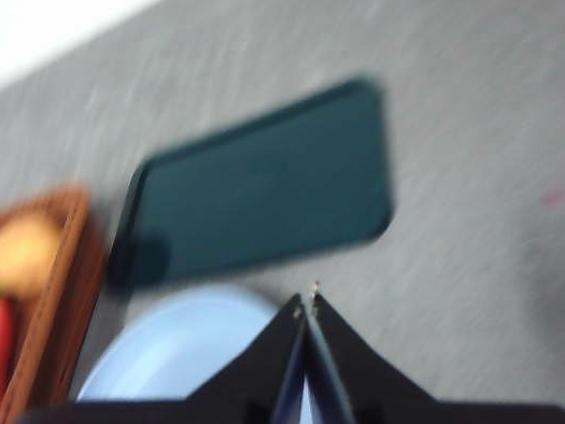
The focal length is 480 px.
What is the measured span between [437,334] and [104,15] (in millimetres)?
737

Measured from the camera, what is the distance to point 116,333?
0.408m

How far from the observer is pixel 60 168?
1.994 ft

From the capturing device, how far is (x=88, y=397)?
35.6 centimetres

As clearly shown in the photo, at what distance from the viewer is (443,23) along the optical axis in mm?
394

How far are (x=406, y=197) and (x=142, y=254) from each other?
0.237m

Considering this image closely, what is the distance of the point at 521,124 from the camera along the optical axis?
310mm

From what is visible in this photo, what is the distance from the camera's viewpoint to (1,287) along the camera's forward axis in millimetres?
443

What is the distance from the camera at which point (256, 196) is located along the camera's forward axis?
1.289 feet

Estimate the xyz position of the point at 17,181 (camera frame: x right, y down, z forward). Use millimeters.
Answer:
(-344, -40, 653)

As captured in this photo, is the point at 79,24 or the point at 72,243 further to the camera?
the point at 79,24

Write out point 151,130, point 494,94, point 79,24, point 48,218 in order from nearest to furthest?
point 494,94 → point 48,218 → point 151,130 → point 79,24

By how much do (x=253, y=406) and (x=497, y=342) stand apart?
0.226 m

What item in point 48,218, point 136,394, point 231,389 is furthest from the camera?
point 48,218

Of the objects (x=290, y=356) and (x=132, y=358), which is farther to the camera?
(x=132, y=358)

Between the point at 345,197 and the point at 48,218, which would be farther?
the point at 48,218

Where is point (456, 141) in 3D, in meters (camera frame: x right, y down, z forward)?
(0.120, -0.049, 0.329)

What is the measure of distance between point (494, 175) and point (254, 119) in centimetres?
22.4

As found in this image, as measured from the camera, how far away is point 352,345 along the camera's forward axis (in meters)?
0.097

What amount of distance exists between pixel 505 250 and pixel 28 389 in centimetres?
32.6

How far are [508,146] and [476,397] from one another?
0.157 meters

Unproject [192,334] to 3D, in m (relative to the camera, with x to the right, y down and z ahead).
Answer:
(-0.065, 0.089, 0.356)

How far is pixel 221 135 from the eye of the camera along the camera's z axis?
18.17 inches
